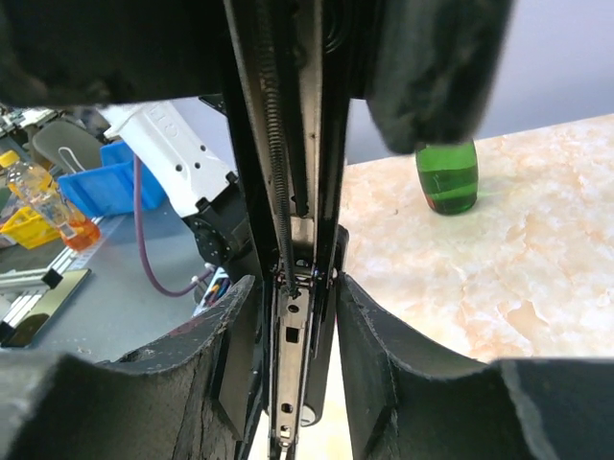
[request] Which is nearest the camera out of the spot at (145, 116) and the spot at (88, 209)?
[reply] The spot at (145, 116).
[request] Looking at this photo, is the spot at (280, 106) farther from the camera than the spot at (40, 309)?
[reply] no
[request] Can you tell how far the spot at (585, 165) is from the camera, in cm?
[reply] That's 44.9 cm.
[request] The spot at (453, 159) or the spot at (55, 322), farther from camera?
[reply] Farther: the spot at (55, 322)
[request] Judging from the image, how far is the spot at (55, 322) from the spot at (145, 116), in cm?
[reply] Roughly 44.3 cm in a straight line.
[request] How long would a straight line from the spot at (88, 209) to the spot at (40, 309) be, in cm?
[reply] About 25.7 cm.
